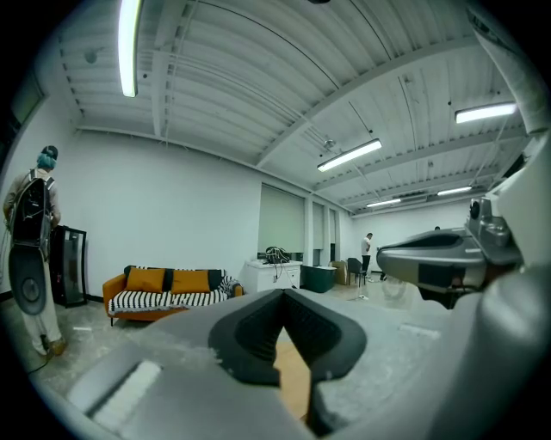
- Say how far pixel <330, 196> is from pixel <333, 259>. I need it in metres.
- 2.17 meters
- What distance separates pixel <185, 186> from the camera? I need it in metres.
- 1.74 meters
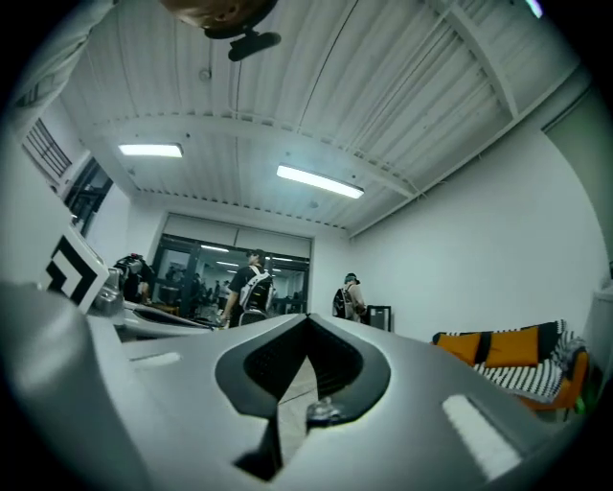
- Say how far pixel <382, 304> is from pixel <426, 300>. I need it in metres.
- 0.83 meters
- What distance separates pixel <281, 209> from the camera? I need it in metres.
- 2.92 meters
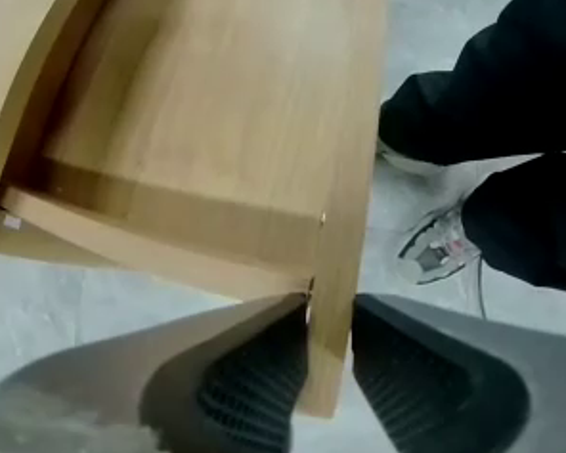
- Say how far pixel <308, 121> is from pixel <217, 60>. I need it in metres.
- 0.08 meters
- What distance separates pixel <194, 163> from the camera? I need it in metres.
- 0.17 meters
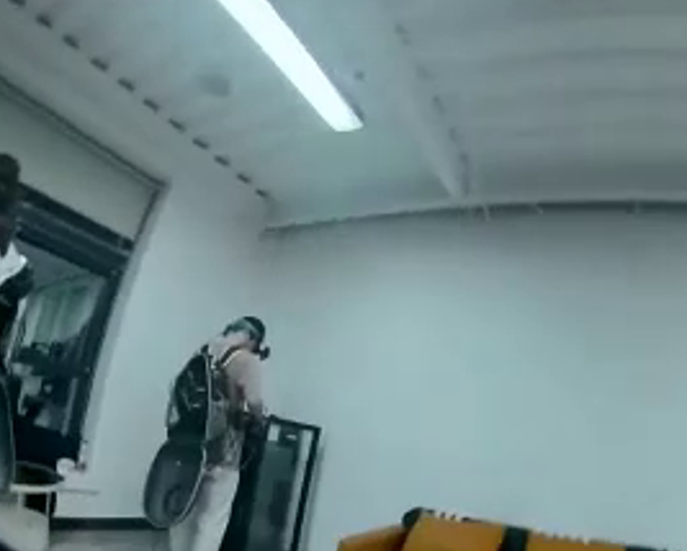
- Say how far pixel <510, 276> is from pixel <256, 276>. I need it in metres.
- 2.20 meters
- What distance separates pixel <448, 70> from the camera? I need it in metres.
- 1.91 meters
